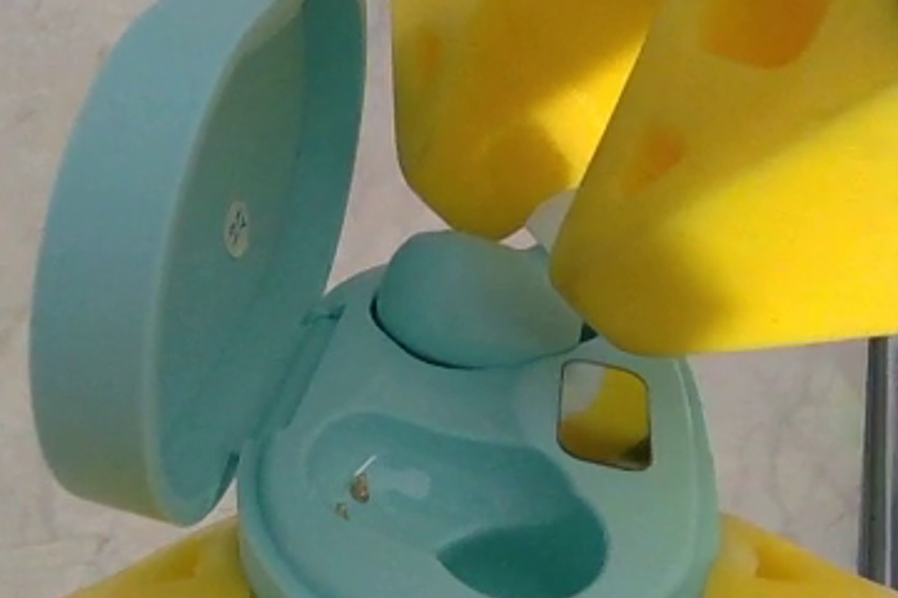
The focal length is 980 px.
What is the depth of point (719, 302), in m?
0.08
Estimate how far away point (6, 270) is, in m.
0.41
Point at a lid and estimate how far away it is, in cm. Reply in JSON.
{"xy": [173, 322], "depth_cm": 7.2}
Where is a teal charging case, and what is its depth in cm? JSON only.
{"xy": [395, 584], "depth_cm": 7.2}
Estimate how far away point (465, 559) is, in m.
0.08
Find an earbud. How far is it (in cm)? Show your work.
Location: (467, 300)
Endpoints: (467, 368), (494, 244)
Apparent size = sqrt((494 - 467)^2 + (368 - 244)^2) = 127 px
Actual size ≈ 1.2 cm
Depth = focal length * actual size / apparent size = 980 * 1.2 / 127 = 9.3 cm
